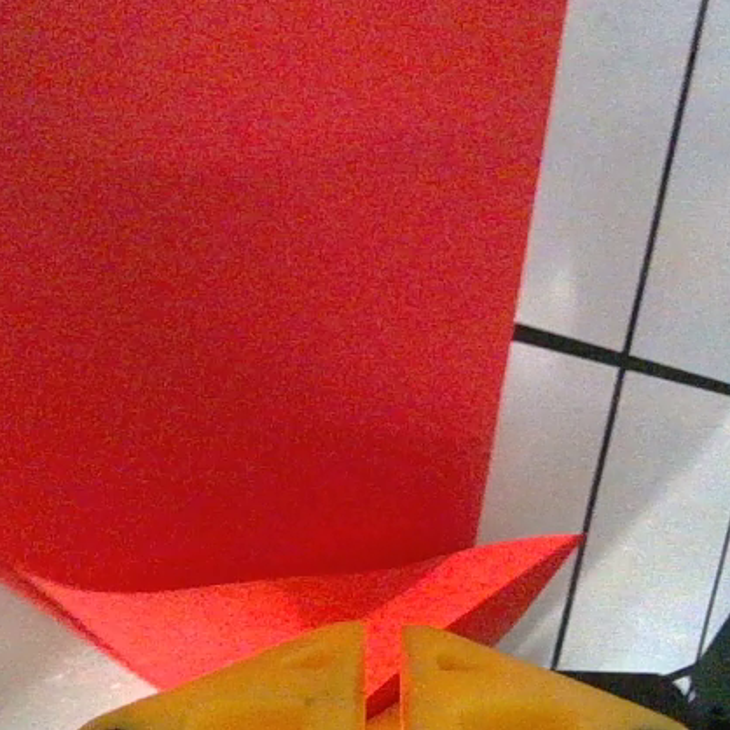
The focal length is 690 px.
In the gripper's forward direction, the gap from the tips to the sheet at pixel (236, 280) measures 28 mm.
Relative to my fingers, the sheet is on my left.
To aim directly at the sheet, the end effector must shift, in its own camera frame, up.
